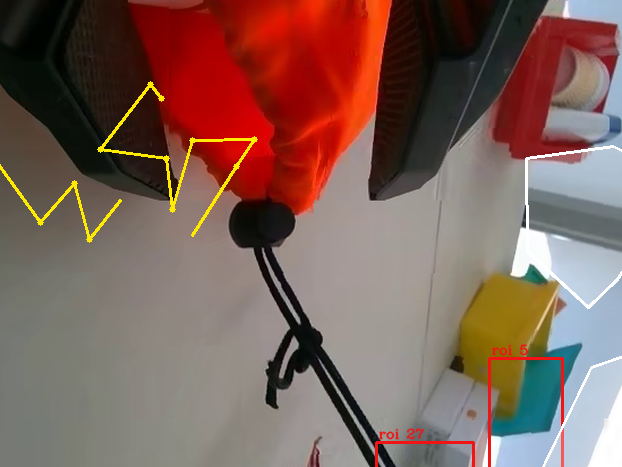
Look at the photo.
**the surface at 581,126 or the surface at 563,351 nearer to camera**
The surface at 581,126

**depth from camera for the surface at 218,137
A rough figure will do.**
112 mm

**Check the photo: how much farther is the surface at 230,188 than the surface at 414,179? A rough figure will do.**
30 mm

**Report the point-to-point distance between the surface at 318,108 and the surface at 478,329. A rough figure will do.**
460 mm

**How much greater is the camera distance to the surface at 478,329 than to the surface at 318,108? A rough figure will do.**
400 mm

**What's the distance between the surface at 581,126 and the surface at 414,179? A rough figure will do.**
422 mm

